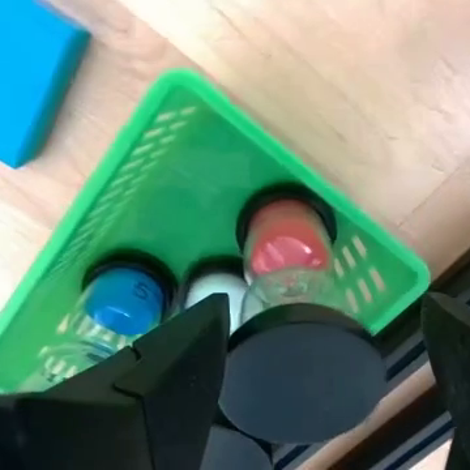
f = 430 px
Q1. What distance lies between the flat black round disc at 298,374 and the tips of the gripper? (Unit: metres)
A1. Around 0.017 meters, I'd say.

